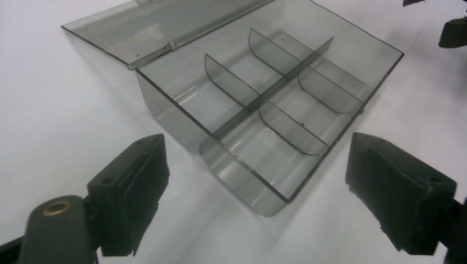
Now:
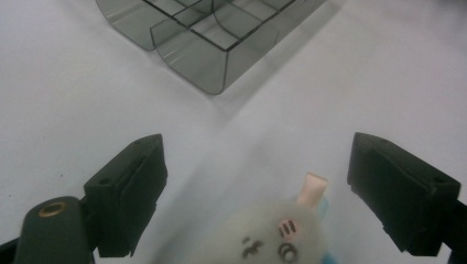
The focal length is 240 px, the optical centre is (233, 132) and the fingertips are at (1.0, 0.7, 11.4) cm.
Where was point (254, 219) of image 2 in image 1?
out of view
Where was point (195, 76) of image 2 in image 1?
[239, 187]
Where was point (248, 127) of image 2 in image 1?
[294, 252]
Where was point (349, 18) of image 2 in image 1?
[389, 109]
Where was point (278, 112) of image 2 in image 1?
[323, 233]
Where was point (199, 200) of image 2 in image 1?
out of view
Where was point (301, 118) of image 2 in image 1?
[347, 241]
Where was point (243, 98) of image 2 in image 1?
[289, 213]
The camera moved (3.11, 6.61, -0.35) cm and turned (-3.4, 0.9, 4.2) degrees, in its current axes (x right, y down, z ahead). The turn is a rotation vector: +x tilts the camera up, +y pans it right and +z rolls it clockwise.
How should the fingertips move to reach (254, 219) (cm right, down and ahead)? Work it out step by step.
Match in image 1: out of view, so can't triangulate
Depth by eye: about 8.3 cm
Right of the camera = (x - centre x) * depth / focal length = (254 - 233) * 8.3 / 240 = 0.7 cm
Down from the camera = (y - centre y) * depth / focal length = (219 - 132) * 8.3 / 240 = 3.0 cm
Offset = (right, down, depth) - fingertips = (0.7, 3.0, 8.3) - (1.0, 0.7, 11.4) = (-0.3, 2.3, -3.1) cm
Between the fingers? maybe
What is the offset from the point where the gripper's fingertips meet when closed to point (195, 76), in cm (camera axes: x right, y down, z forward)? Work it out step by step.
Match in image 1: (239, 187)
Lens distortion: small
With the camera's turn undone = (239, 187) rotated by (3.4, -0.9, -4.2) degrees = (239, 172)
Parallax in y = 172 - 76 = 96 px
Pixels from centre = 172 - 132 = 40 px
Depth = (focal length * move down - pixels from centre * move ahead) / parallax = (240 * 6.61 - 40 * (-0.35)) / 96 = (1586.4 - (-14)) / 96 = 1600.4 / 96 = 16.7 cm
Right of the camera = (x - centre x) * depth / focal length = (195 - 233) * 16.7 / 240 = -2.6 cm
Down from the camera = (y - centre y) * depth / focal length = (76 - 132) * 16.7 / 240 = -3.9 cm
Offset = (right, down, depth) - fingertips = (-2.6, -3.9, 16.7) - (1.0, 0.7, 11.4) = (-3.6, -4.6, 5.3) cm
Between the fingers? no
